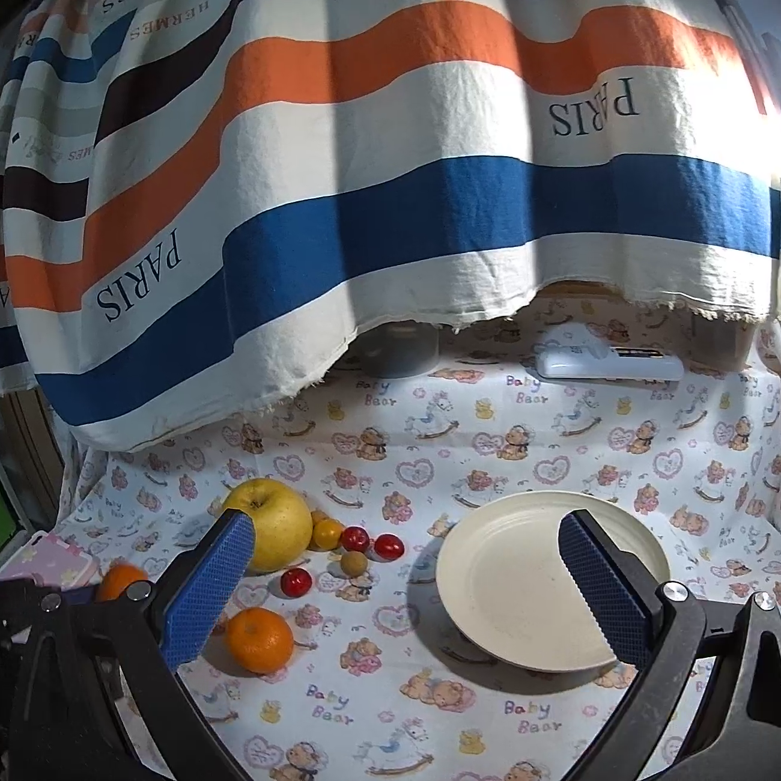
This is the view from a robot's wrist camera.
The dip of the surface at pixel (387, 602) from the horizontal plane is 0°.
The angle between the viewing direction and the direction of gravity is 70°.
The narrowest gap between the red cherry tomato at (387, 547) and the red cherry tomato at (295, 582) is 6.4 centimeters.
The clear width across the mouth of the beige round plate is 17.9 centimeters.
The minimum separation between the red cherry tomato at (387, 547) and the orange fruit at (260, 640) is 11.0 centimeters.
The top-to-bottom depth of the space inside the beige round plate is 2.0 centimeters.
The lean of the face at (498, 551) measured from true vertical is 85°.
